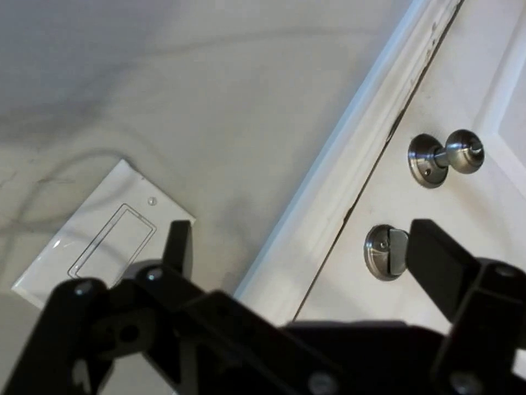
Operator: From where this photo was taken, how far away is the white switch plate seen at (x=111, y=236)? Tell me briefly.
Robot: The white switch plate seen at (x=111, y=236) has a depth from the camera of 0.306 m.
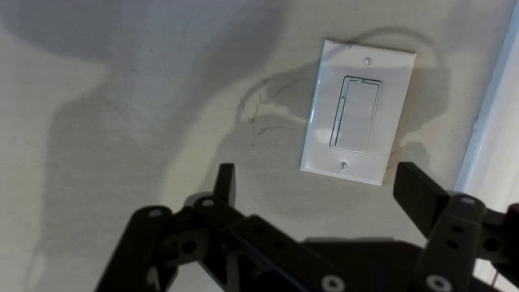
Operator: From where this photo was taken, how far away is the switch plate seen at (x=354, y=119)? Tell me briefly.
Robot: The switch plate seen at (x=354, y=119) has a depth from the camera of 0.271 m.
